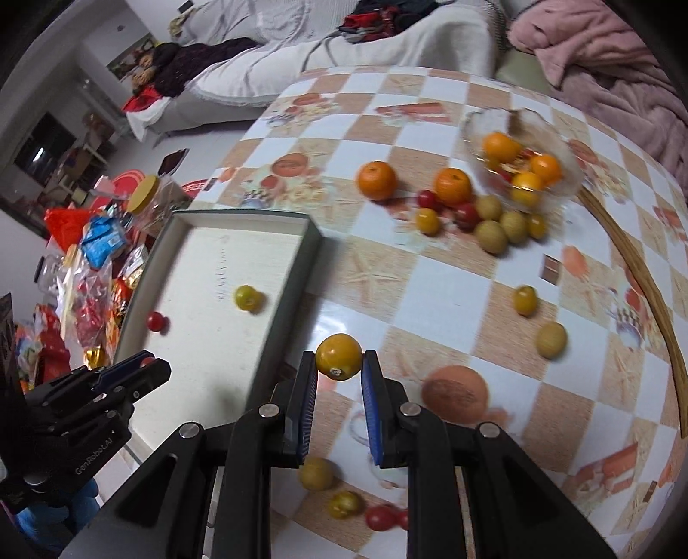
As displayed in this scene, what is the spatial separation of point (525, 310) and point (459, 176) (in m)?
0.122

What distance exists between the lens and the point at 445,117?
26.1 cm

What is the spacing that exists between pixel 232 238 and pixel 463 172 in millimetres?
243

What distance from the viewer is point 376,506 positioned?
0.150 metres

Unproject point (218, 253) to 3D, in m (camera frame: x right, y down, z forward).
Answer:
(-0.132, -0.045, 0.271)

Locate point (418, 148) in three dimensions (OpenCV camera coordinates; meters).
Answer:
(0.089, -0.161, 0.252)

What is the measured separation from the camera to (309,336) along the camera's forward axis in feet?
0.704

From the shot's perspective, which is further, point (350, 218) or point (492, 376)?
point (350, 218)

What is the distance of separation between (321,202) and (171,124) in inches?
85.70

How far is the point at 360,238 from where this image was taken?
0.232m

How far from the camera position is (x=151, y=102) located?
1285 millimetres

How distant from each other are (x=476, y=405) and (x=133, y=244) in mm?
807

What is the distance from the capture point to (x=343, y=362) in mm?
113

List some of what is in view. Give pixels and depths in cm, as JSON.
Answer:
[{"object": "worktop", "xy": [430, 280], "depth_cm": 20.2}]

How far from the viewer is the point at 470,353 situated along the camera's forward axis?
6.88 inches

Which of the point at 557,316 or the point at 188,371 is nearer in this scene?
the point at 557,316

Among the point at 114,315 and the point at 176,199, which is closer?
the point at 114,315

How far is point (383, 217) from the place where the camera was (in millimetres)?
234
